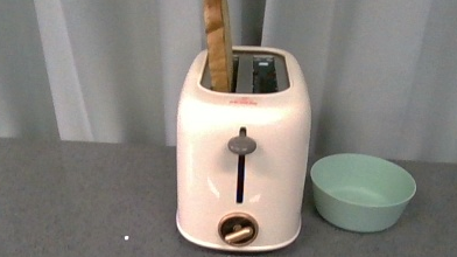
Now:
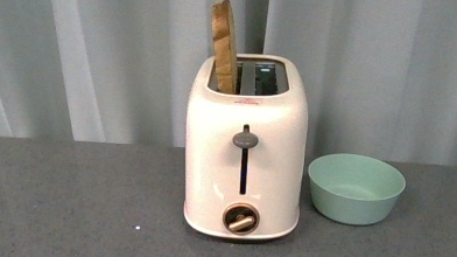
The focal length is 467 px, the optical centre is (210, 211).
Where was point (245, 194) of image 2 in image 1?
[242, 203]
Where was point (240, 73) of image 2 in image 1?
[236, 67]
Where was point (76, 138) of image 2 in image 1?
[62, 137]
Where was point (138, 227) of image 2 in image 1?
[126, 237]
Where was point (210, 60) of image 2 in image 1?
[203, 54]
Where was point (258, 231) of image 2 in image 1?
[256, 243]
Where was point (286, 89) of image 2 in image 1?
[286, 86]
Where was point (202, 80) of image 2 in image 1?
[194, 76]
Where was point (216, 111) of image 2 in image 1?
[209, 112]
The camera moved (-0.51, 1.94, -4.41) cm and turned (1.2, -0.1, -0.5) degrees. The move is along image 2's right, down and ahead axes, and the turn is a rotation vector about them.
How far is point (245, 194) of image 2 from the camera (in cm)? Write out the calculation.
In image 1: (242, 203)
Lens distortion: small
With the camera's turn undone = (242, 203) rotated by (-1.2, 0.1, 0.5) degrees = (243, 213)
Disparity in y = 213 - 194 = 19 px
Pixels from centre = 213 - 211 = 2 px
Depth = (focal length * move down - pixels from centre * move ahead) / disparity = (467 * 1.94 - 2 * (-4.41)) / 19 = (905.98 - (-8.82)) / 19 = 914.8 / 19 = 48.1 cm
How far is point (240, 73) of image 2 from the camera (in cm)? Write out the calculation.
In image 1: (236, 67)
Lens distortion: small
With the camera's turn undone = (236, 67) rotated by (-1.2, 0.1, 0.5) degrees = (238, 78)
Disparity in y = 78 - 73 = 5 px, too small to triangulate
Depth ≈ 58.4 cm
